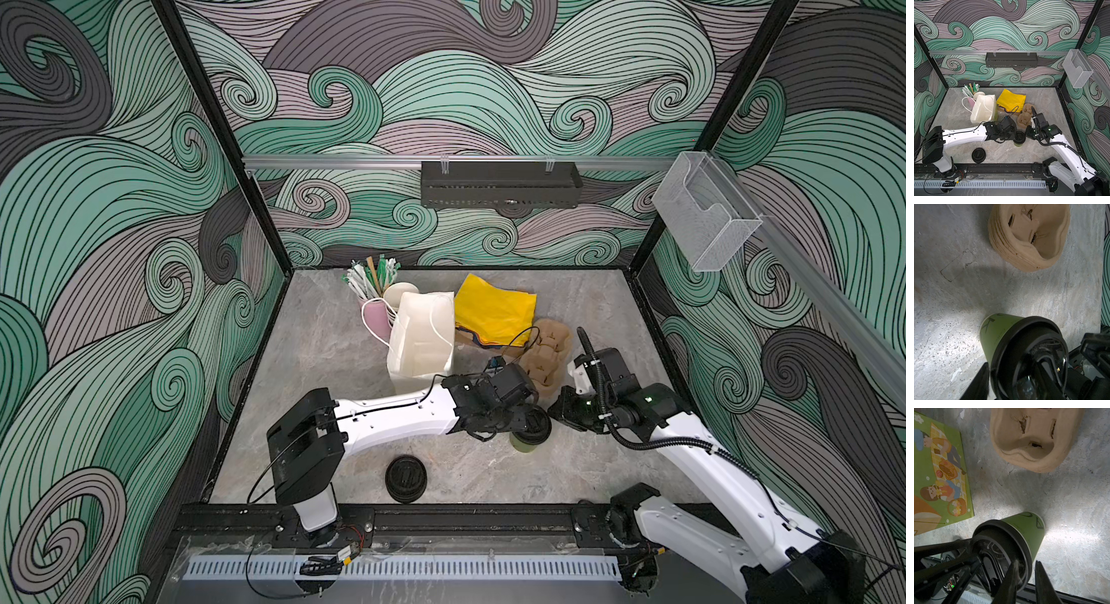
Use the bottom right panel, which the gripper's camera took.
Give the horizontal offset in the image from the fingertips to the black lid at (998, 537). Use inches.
1.1 to the left
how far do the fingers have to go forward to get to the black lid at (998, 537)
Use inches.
1.2
